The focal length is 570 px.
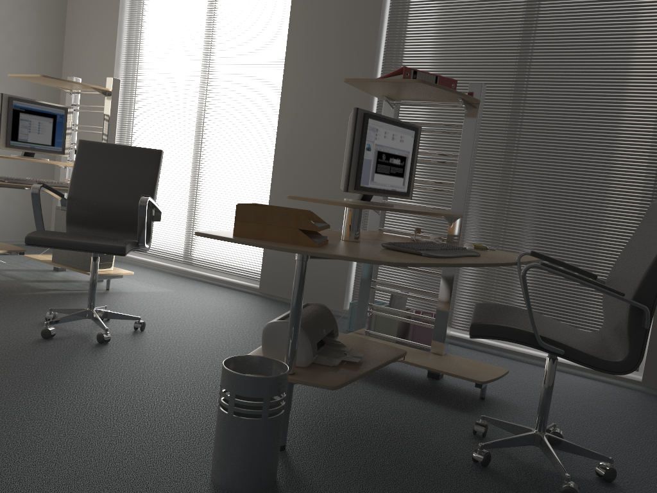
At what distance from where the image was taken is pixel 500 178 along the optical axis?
3764 millimetres

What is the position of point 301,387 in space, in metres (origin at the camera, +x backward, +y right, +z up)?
(-2.68, -0.13, -0.66)

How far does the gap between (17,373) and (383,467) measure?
1.60 metres

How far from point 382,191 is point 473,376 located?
98cm

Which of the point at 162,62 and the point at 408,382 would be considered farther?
the point at 162,62

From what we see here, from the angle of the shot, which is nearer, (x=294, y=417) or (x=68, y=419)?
(x=68, y=419)

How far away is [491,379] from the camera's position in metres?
2.72

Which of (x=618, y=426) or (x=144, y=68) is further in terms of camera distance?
(x=144, y=68)

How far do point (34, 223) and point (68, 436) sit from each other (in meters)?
4.59

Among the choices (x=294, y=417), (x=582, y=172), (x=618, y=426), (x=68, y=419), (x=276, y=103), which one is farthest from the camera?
(x=276, y=103)

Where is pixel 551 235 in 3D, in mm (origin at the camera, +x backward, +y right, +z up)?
(-3609, 1414, 71)

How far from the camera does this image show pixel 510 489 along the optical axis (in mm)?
1946

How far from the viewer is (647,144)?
3332mm

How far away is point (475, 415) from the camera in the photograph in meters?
2.59

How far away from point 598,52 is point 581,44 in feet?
0.37

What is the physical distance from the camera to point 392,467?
2.00 meters

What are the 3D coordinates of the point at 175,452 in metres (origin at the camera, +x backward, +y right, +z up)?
(-1.91, -0.51, -0.69)

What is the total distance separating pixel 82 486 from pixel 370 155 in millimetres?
1727

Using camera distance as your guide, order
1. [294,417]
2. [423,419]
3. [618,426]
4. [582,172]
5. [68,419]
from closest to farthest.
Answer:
1. [68,419]
2. [294,417]
3. [423,419]
4. [618,426]
5. [582,172]

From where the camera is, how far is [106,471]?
1.74 metres

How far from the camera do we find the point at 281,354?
208 cm

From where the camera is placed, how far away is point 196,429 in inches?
83.0

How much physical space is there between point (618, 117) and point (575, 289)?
107 cm
